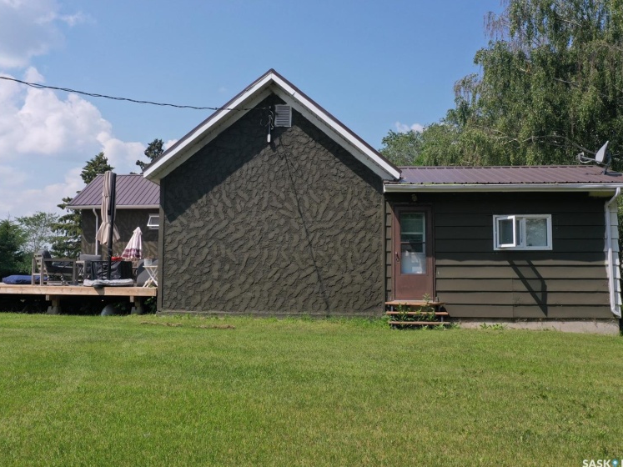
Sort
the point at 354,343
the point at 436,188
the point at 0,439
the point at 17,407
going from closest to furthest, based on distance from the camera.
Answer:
the point at 0,439
the point at 17,407
the point at 354,343
the point at 436,188

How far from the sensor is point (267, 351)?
755 centimetres

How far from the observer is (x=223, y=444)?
13.1 feet

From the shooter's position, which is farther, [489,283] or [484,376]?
[489,283]

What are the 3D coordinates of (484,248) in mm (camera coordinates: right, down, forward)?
(3285, 276, 11118)

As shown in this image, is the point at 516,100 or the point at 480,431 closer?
the point at 480,431

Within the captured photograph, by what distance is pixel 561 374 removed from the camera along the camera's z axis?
6.50 meters

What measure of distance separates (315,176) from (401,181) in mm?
1705

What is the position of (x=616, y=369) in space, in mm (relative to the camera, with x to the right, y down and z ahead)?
(3629, 1612, 7016)

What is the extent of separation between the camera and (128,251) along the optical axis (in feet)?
46.0

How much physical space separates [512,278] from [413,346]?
3.76 m

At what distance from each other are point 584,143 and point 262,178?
13.2 meters

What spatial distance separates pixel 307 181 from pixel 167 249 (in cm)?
321

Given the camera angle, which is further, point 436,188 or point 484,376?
point 436,188

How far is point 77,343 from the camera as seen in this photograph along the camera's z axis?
783 centimetres

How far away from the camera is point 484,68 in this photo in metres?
21.7

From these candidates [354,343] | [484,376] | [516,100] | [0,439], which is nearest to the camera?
[0,439]

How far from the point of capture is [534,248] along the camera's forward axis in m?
11.1

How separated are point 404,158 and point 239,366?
176 ft

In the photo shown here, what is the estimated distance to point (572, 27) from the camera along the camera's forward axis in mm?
20423

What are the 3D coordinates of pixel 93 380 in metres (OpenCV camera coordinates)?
(-2.14, 1.45, 5.68)

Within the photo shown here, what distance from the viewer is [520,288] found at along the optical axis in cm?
1102

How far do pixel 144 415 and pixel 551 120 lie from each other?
60.6ft
